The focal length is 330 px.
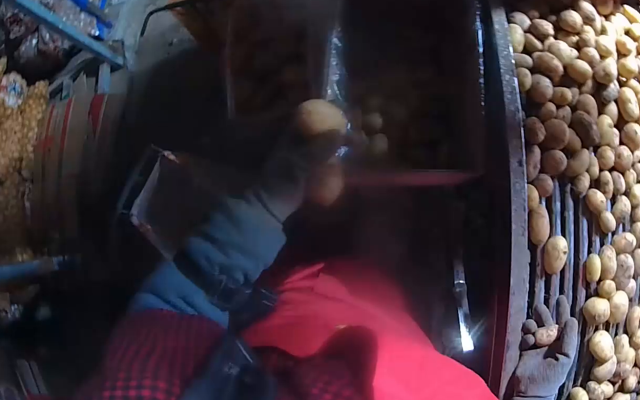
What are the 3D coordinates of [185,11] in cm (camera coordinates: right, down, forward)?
(-38.2, -48.3, 70.2)

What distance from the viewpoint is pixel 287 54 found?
716mm

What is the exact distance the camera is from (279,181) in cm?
36.5

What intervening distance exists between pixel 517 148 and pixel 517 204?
0.080 meters

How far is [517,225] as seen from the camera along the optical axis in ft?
1.246

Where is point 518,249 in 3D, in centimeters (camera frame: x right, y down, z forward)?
(26.4, 7.2, 37.6)

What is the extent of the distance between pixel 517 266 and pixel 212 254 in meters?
0.384

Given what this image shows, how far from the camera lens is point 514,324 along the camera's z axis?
36.7 centimetres

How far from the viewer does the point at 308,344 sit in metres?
0.300

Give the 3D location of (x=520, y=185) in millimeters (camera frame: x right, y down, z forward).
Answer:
(272, -18, 383)

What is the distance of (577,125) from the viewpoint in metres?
0.390

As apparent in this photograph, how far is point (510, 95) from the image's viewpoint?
396 mm

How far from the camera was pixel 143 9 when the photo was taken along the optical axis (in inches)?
54.08

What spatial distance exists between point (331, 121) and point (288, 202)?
10.5 centimetres

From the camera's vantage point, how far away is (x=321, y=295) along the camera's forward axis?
0.434m

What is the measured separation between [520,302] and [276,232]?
13.48 inches
